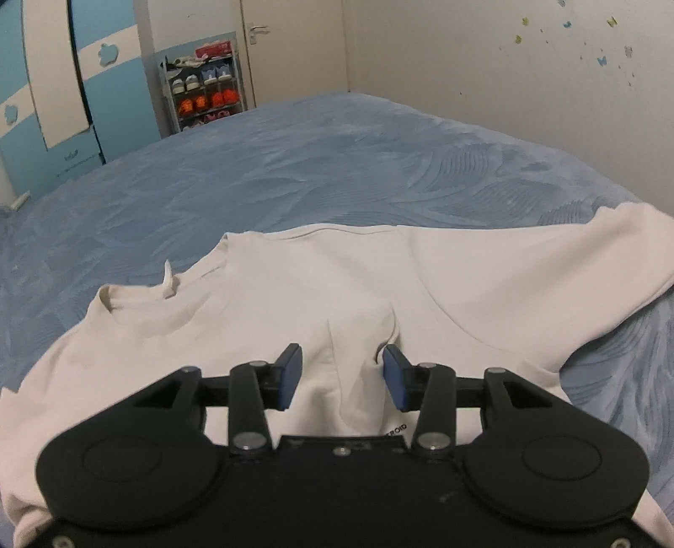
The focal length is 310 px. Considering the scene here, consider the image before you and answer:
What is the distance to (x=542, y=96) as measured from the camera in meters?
0.978

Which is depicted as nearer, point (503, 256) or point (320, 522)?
point (320, 522)

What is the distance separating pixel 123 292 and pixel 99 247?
0.615 ft

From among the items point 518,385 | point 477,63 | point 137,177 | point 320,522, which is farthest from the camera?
point 477,63

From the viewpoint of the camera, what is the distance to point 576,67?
76.2 cm

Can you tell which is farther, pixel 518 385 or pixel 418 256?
pixel 418 256

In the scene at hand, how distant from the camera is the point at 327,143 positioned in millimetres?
516

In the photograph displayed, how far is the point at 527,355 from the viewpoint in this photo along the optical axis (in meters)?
0.185

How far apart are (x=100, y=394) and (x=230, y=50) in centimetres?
228.9

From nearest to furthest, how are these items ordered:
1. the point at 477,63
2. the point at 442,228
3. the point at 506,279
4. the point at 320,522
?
1. the point at 320,522
2. the point at 506,279
3. the point at 442,228
4. the point at 477,63

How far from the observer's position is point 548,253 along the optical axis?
24.9cm

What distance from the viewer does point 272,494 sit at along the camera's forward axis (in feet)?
0.149

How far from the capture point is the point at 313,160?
1.520 ft

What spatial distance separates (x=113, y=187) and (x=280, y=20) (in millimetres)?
2075

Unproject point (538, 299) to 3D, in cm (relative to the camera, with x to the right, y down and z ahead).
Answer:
(15.2, 1.6, 22.0)

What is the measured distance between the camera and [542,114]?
1.025 metres

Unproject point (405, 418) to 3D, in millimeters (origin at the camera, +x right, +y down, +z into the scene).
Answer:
(33, 82, 173)

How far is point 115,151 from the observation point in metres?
1.329

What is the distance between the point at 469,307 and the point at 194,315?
22.1cm

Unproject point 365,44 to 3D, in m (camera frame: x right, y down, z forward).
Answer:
(0.119, -1.754, 1.876)

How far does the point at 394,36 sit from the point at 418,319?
2.129m

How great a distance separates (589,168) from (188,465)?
1.885 feet
